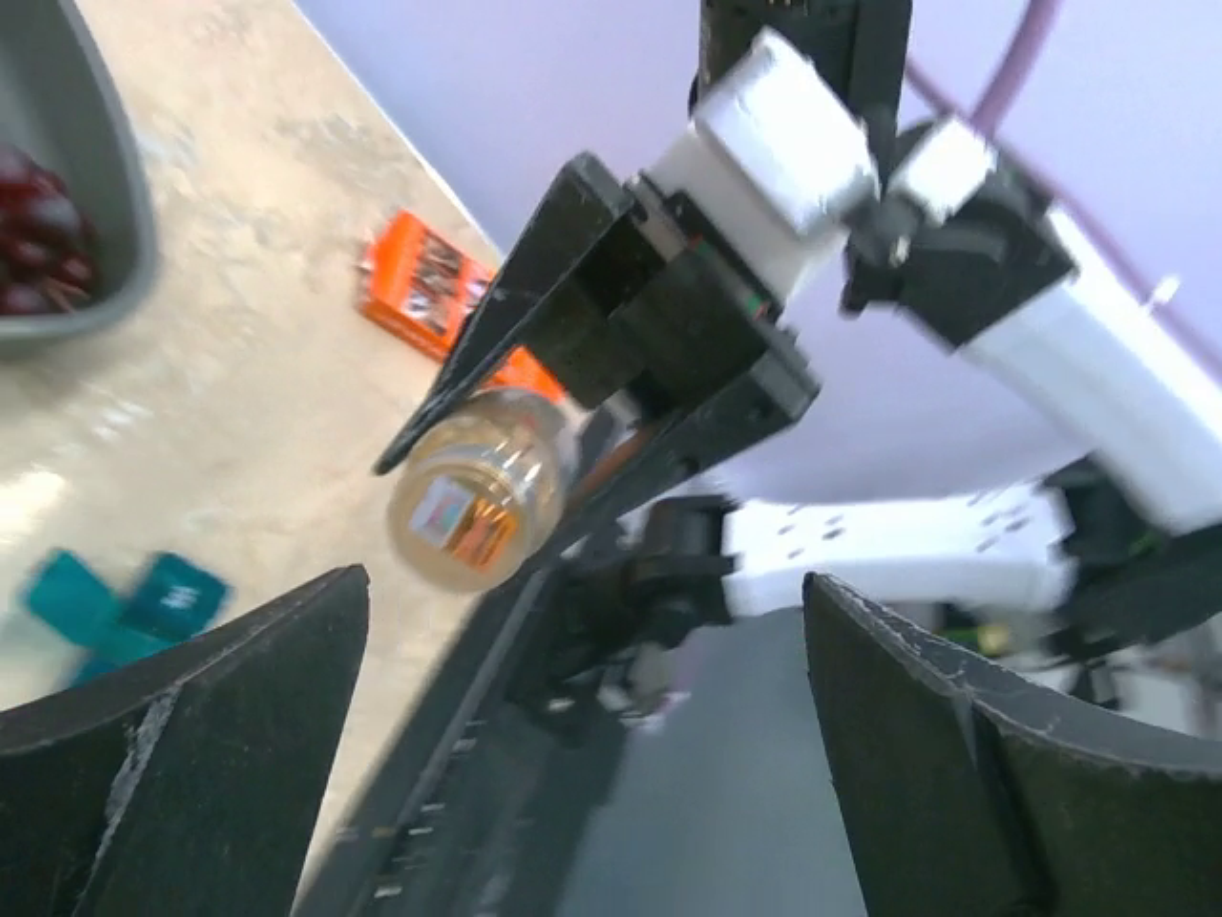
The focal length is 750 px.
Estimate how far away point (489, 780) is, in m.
0.463
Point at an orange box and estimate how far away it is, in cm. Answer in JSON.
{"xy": [422, 285], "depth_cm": 55.6}
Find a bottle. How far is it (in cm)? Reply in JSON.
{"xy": [478, 505], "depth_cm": 19.9}
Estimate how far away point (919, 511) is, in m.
0.455
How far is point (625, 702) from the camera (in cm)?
56.9
